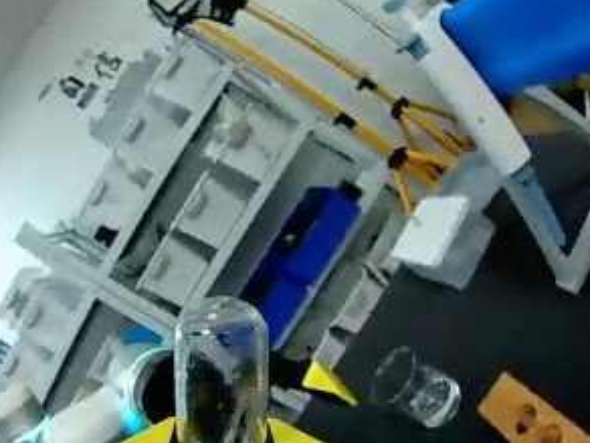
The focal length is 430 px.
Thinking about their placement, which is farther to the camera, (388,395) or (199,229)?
(199,229)

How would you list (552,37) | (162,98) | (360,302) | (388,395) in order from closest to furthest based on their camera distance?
(552,37)
(388,395)
(162,98)
(360,302)

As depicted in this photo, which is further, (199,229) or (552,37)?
(199,229)

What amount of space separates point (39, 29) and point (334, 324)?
7.888ft

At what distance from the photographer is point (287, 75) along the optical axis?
1.706 metres

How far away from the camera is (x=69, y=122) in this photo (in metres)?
2.161

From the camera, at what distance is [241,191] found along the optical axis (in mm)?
1910

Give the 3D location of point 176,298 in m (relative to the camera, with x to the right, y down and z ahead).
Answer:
(-0.527, 0.341, 1.837)

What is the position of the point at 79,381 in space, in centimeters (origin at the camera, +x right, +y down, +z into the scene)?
(-126.8, 94.3, 218.1)

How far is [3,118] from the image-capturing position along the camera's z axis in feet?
6.840

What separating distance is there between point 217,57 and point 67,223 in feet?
4.122

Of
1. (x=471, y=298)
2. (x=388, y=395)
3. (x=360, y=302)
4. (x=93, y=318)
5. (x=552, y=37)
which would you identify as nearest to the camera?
(x=552, y=37)

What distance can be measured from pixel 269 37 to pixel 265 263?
1287 mm

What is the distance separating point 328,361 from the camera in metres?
1.930

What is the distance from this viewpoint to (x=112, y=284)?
174.5 cm

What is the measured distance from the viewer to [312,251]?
1824mm

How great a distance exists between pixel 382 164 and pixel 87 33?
1.821 metres

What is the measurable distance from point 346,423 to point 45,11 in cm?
269.0

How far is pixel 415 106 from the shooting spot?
6.578ft

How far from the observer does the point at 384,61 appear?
241.7cm

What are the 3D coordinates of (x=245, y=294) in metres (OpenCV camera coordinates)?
(-0.270, 0.399, 2.316)

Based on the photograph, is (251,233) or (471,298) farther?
(251,233)

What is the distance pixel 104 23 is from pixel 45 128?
720mm
